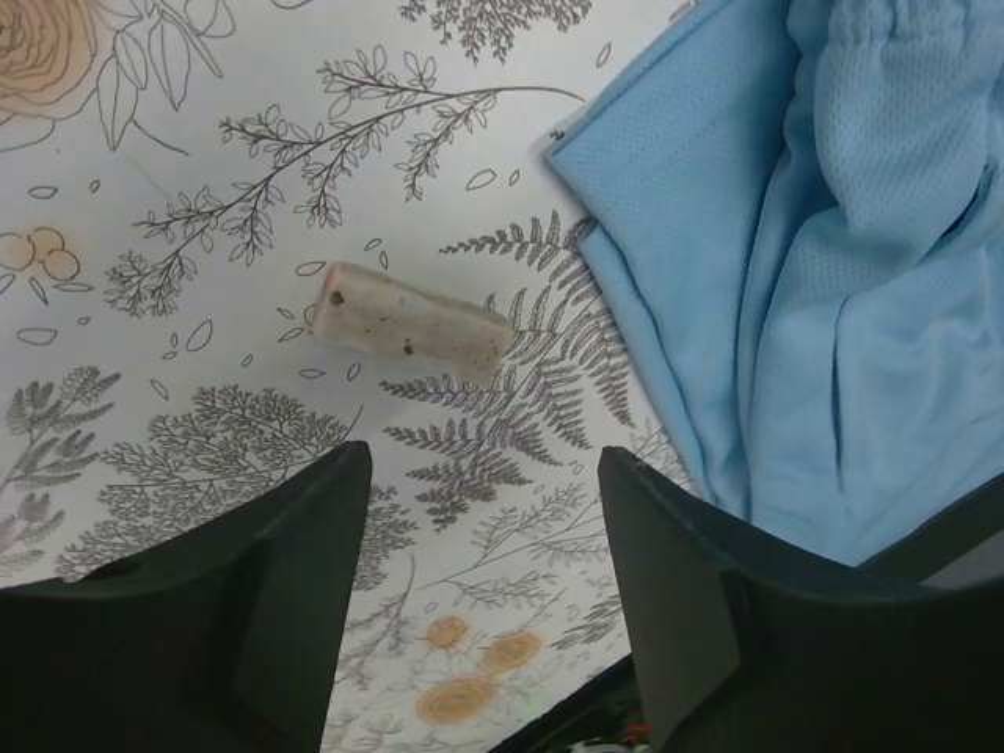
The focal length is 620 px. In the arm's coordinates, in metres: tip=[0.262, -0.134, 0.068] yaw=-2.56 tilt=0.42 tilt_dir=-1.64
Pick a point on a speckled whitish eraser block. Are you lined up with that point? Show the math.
Speckled whitish eraser block: at (371, 312)
Spot straight below the gripper: (450, 376)
Error right in the image ≈ -0.022 m
Error up in the image ≈ 0.024 m
Image right, in the arm's axes = (cos(yaw), sin(yaw)) = (cos(-2.56), sin(-2.56)) = (-0.836, -0.549)
Image up, in the arm's axes = (-sin(yaw), cos(yaw)) = (0.549, -0.836)
Move = error right · image right + error up · image up = -0.022 · (-0.836, -0.549) + 0.024 · (0.549, -0.836) = (0.032, -0.008) m
Goal = tip + move = (0.262, -0.134) + (0.032, -0.008) = (0.294, -0.142) m
Length of the move = √(0.032² + (-0.008)²) = 0.033 m
Lined up (within 0.02 m)? 0.033 ≥ 0.02, so no
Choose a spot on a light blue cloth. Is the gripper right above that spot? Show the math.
Light blue cloth: at (786, 173)
Spot straight below the gripper: (450, 376)
Error right in the image ≈ 0.091 m
Error up in the image ≈ 0.056 m
Image right, in the arm's axes = (cos(yaw), sin(yaw)) = (cos(-2.56), sin(-2.56)) = (-0.836, -0.549)
Image up, in the arm's axes = (-sin(yaw), cos(yaw)) = (0.549, -0.836)
Move = error right · image right + error up · image up = 0.091 · (-0.836, -0.549) + 0.056 · (0.549, -0.836) = (-0.045, -0.097) m
Goal = tip + move = (0.262, -0.134) + (-0.045, -0.097) = (0.217, -0.231) m
Length of the move = √((-0.045)² + (-0.097)²) = 0.107 m
Lined up (within 0.02 m)? 0.107 ≥ 0.02, so no
